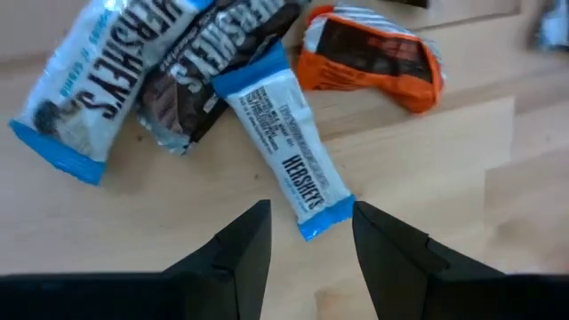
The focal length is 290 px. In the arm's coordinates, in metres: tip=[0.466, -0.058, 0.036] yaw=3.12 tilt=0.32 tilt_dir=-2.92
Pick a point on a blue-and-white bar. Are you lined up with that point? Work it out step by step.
Blue-and-white bar: pixel (284, 159)
Spot straight below the gripper: (290, 188)
Error right in the image ≈ -0.003 m
Error up in the image ≈ 0.015 m
Image right, in the arm's axes = (cos(yaw), sin(yaw)) = (cos(3.12), sin(3.12)) = (-1.000, 0.022)
Image up, in the arm's axes = (-sin(yaw), cos(yaw)) = (-0.022, -1.000)
Move = error right * image right + error up * image up = -0.003 * (-1.000, 0.022) + 0.015 * (-0.022, -1.000) = (0.003, -0.015) m
New position = tip + move = (0.466, -0.058) + (0.003, -0.015) = (0.469, -0.073) m
Length of the move = sqrt(0.003^2 + (-0.015)^2) = 0.015 m
Lined up (within 0.02 m)? 0.015 < 0.02, so yes
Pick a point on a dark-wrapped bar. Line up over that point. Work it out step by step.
Dark-wrapped bar: pixel (213, 66)
Spot straight below the gripper: (290, 188)
Error right in the image ≈ -0.031 m
Error up in the image ≈ 0.054 m
Image right, in the arm's axes = (cos(yaw), sin(yaw)) = (cos(3.12), sin(3.12)) = (-1.000, 0.022)
Image up, in the arm's axes = (-sin(yaw), cos(yaw)) = (-0.022, -1.000)
Move = error right * image right + error up * image up = -0.031 * (-1.000, 0.022) + 0.054 * (-0.022, -1.000) = (0.030, -0.055) m
New position = tip + move = (0.466, -0.058) + (0.030, -0.055) = (0.496, -0.113) m
Length of the move = sqrt(0.030^2 + (-0.055)^2) = 0.063 m
Lined up to begin with (within 0.02 m)? 0.063 >= 0.02, so no
